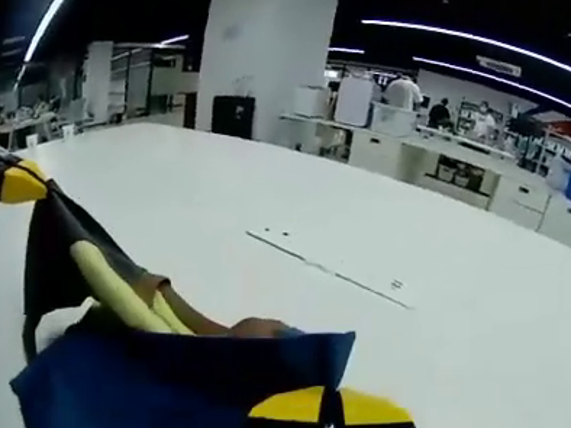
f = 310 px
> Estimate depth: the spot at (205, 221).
0.54 m
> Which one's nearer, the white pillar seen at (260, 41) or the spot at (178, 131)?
The spot at (178, 131)
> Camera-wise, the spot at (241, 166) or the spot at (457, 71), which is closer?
The spot at (241, 166)
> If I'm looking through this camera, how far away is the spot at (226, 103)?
2.72 m
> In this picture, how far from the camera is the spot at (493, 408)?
0.20 m
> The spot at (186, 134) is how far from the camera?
1.42 m
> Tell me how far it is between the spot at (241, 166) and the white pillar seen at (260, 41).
2.28 m
